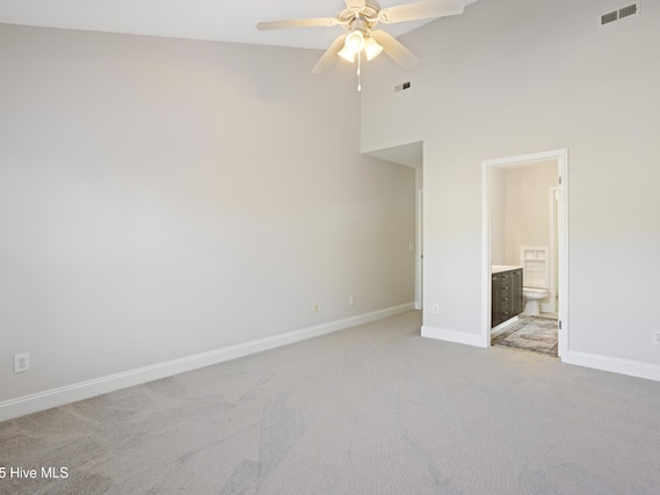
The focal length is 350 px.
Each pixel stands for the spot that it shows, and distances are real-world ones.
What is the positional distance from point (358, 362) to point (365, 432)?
51.8 inches

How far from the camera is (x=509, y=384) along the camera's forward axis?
2936 mm

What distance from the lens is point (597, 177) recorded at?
322 centimetres

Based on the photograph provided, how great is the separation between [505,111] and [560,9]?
987 mm

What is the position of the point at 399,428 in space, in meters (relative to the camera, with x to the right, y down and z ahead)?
(0.44, 1.15, 2.25)

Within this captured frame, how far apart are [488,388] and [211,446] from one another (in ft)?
6.96

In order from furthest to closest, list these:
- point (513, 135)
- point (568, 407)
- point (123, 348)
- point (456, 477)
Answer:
point (513, 135), point (123, 348), point (568, 407), point (456, 477)

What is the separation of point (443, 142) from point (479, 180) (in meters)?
0.66

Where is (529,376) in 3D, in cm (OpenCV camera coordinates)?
(176, 114, 310)

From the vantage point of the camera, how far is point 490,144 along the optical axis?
3.88m

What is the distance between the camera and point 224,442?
2117 mm

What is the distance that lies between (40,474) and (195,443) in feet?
2.45

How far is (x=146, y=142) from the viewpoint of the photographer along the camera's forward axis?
10.1ft

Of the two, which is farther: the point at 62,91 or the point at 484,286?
the point at 484,286

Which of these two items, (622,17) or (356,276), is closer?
(622,17)

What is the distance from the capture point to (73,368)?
2731mm

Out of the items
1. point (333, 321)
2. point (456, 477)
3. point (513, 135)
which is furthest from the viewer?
point (333, 321)

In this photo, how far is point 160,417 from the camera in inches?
96.1

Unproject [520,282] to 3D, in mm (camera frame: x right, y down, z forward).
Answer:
(2900, 531, 5358)

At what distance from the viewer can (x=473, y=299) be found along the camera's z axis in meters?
4.01

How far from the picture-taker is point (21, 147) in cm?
250

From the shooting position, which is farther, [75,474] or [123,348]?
[123,348]

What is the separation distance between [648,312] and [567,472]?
200 cm
